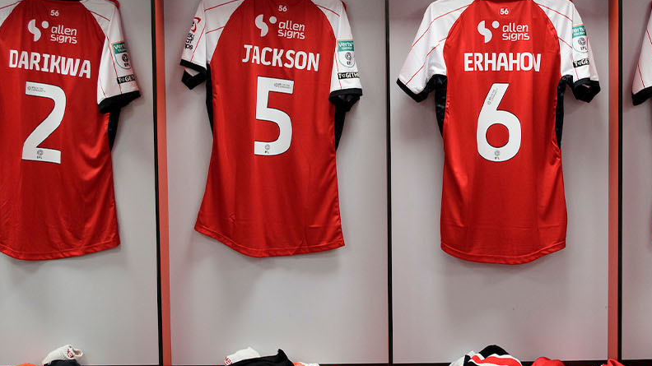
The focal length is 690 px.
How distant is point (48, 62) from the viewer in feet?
9.22

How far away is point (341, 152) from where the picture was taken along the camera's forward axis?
286 cm

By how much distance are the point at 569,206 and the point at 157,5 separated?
1841 mm

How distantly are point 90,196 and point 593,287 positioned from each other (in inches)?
82.4

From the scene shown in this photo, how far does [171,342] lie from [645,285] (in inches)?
78.0

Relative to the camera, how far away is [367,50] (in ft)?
9.21

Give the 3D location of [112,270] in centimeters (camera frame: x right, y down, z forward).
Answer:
(-88, 36, 300)

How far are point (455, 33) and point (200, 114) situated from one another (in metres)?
1.09

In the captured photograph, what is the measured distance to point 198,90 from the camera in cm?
288

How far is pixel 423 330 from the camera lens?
9.51 ft

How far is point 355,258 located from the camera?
2.90m

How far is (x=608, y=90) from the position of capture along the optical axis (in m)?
2.71

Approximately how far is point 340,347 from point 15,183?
1460 mm

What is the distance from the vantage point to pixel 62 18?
9.24ft

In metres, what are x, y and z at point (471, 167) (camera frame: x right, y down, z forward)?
(0.57, -0.06, 2.67)

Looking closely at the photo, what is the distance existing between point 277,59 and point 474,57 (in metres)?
0.77

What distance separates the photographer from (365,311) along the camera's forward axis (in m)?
2.93

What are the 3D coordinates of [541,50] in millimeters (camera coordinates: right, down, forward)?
(834, -513, 2598)
